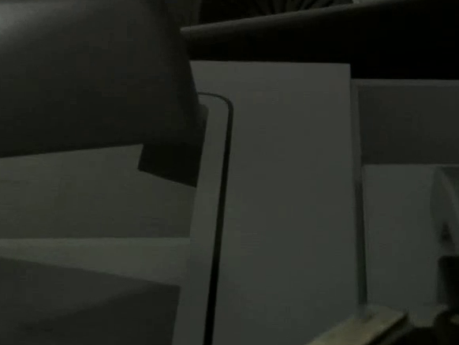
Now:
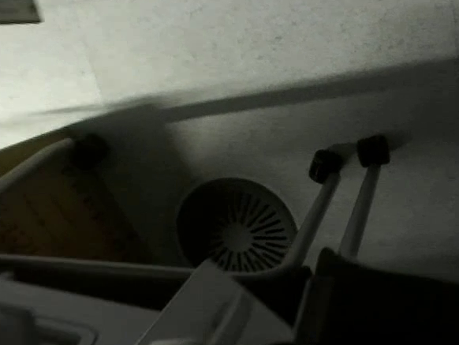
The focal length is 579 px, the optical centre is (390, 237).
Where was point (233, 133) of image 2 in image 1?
out of view
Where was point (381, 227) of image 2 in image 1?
out of view
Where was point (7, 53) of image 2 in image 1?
out of view
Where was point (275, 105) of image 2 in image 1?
out of view
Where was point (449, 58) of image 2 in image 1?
out of view
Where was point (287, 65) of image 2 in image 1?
out of view
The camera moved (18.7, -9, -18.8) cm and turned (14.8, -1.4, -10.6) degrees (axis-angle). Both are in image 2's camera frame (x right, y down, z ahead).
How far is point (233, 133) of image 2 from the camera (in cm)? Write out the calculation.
Match in image 1: out of view, so can't triangulate
Depth ≈ 102.7 cm
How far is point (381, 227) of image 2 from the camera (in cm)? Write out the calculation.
Match in image 1: out of view, so can't triangulate
Depth ≈ 107.1 cm
